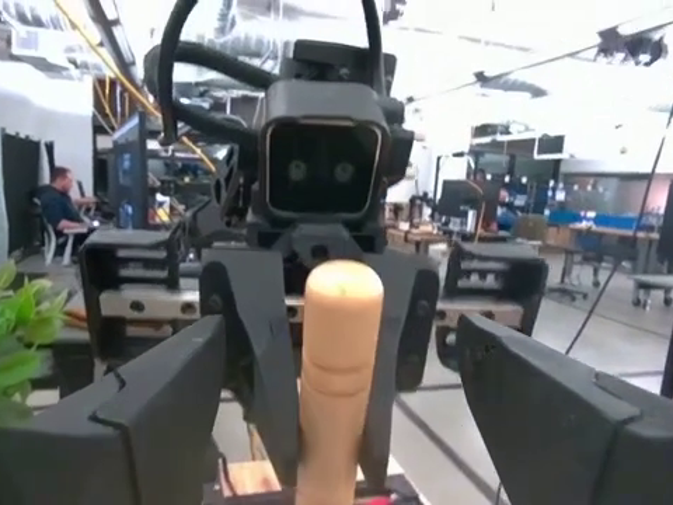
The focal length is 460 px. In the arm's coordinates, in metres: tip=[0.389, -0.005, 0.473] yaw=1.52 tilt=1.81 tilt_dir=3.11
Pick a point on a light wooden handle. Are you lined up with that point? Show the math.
Light wooden handle: at (342, 289)
Going straight down, the gripper lands at: (333, 438)
Offset right in the image ≈ -0.002 m
Offset up in the image ≈ -0.013 m, after correcting for the viewing angle (in raw pixels, the point is above the landing spot)
Image right, in the arm's axes = (cos(yaw), sin(yaw)) = (cos(1.52), sin(1.52)) = (0.051, 0.999)
Image up, in the arm's axes = (-sin(yaw), cos(yaw)) = (-0.999, 0.051)
Move = offset right · image right + offset up · image up = -0.002 · (0.051, 0.999) + (-0.013) · (-0.999, 0.051) = (0.013, -0.003) m
New position = tip + move = (0.389, -0.005) + (0.013, -0.003) = (0.402, -0.008) m
Length of the move = √(0.013² + (-0.003)²) = 0.013 m
Lined up (within 0.02 m)? 0.013 < 0.02, so yes
